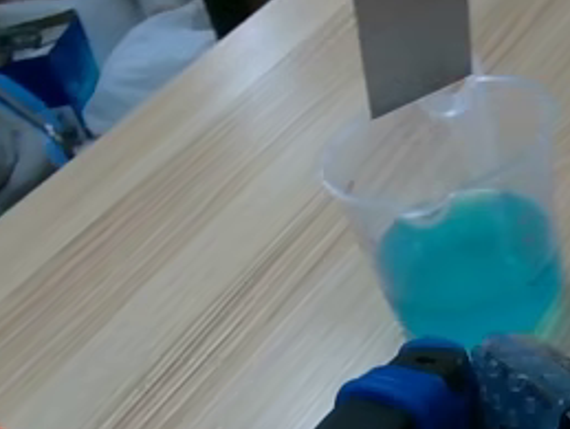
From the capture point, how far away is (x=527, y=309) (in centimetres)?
33.9

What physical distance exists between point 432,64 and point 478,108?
5.5 centimetres

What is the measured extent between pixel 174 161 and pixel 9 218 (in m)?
0.109

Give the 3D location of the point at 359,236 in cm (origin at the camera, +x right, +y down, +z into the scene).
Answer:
(2.9, 0.9, 33.5)

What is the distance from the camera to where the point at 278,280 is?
0.439m

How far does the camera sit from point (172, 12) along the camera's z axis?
2.178 m

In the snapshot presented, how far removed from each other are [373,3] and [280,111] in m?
0.284

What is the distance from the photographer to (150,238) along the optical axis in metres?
0.504

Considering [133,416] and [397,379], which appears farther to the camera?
[133,416]

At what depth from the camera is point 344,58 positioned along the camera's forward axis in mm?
610

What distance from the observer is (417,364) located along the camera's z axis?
0.114m

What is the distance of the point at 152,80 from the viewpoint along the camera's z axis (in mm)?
2081

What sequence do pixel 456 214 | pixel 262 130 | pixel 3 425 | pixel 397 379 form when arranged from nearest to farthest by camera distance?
pixel 397 379 → pixel 456 214 → pixel 3 425 → pixel 262 130

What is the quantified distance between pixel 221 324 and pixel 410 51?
174 millimetres

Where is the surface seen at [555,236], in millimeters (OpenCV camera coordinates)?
(108, 8, 337)

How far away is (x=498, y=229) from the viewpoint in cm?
31.0

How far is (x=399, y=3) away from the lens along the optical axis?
11.83 inches

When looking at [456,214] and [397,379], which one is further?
[456,214]

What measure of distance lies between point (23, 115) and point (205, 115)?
0.503m

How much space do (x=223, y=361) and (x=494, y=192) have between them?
0.164 m

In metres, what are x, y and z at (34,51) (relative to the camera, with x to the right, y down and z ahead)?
(-0.552, -0.356, 2.094)

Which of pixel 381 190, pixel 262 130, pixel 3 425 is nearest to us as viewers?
pixel 381 190

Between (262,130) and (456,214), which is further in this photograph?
(262,130)
